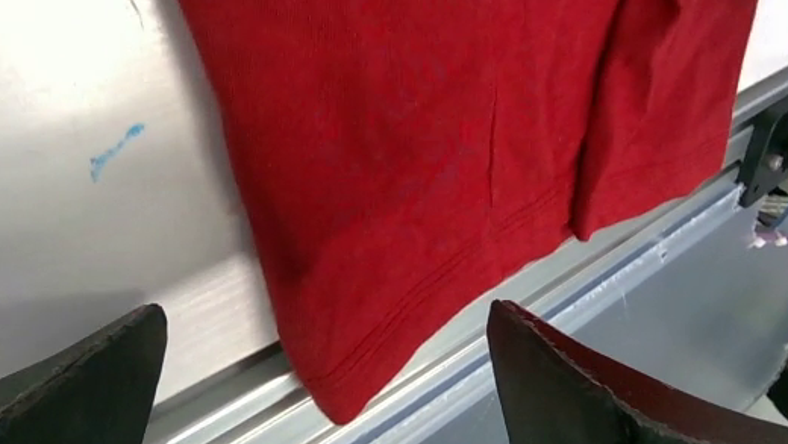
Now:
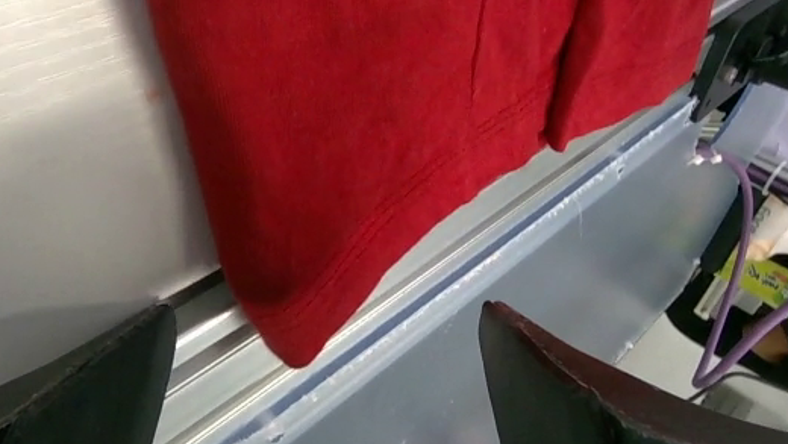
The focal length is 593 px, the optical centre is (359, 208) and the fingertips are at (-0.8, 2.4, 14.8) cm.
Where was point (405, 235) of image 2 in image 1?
[436, 315]
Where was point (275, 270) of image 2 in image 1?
[319, 342]
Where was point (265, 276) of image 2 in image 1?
[312, 347]
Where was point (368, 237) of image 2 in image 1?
[402, 316]
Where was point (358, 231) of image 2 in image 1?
[393, 311]
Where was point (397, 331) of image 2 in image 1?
[439, 400]
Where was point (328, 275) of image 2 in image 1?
[366, 346]
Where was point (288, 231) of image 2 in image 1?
[331, 311]
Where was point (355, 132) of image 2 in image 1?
[387, 232]
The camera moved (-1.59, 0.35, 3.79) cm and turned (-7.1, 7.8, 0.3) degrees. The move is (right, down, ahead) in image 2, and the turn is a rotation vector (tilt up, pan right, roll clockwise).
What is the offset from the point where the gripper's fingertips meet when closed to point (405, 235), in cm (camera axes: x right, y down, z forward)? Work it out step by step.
In image 1: (436, 315)
Lens distortion: small
Without the rotation = (436, 315) rotated by (7.1, -7.8, -0.3) degrees = (355, 240)
Parallax in x = 355 - 405 = -50 px
Pixels from centre = 355 - 359 = -4 px
Depth = (focal length × move right - pixels from centre × move ahead) / parallax = (593 × (-1.59) - (-4) × 3.79) / (-50) = (-942.87 - (-15.16)) / (-50) = -927.71 / (-50) = 18.6 cm
Right of the camera = (x - centre x) × depth / focal length = (405 - 359) × 18.6 / 593 = 1.4 cm
Down from the camera = (y - centre y) × depth / focal length = (235 - 208) × 18.6 / 593 = 0.8 cm
From the fingertips = (right, down, depth) - fingertips = (1.4, 0.8, 18.6) - (-0.8, 2.4, 14.8) = (2.2, -1.6, 3.8) cm
If I closed now, would that point be between the fingertips? no
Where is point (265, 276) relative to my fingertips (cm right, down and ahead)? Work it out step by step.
In image 1: (312, 347)
Lens distortion: small
Without the rotation = (312, 347) rotated by (7.1, -7.8, -0.3) degrees = (232, 274)
Parallax in x = 232 - 265 = -33 px
Pixels from centre = 232 - 359 = -127 px
Depth = (focal length × move right - pixels from centre × move ahead) / parallax = (593 × (-1.59) - (-127) × 3.79) / (-33) = (-942.87 - (-481.33)) / (-33) = -461.54 / (-33) = 14.0 cm
Right of the camera = (x - centre x) × depth / focal length = (265 - 359) × 14.0 / 593 = -2.2 cm
Down from the camera = (y - centre y) × depth / focal length = (276 - 208) × 14.0 / 593 = 1.6 cm
From the fingertips = (right, down, depth) - fingertips = (-2.2, 1.6, 14.0) - (-0.8, 2.4, 14.8) = (-1.4, -0.8, -0.8) cm
If I closed now, would that point be between the fingertips? maybe
